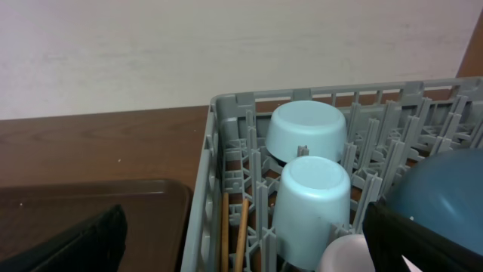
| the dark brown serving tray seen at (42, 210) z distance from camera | 33 cm |
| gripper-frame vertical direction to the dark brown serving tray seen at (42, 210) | down |
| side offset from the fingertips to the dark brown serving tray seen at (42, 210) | left: 27 cm |
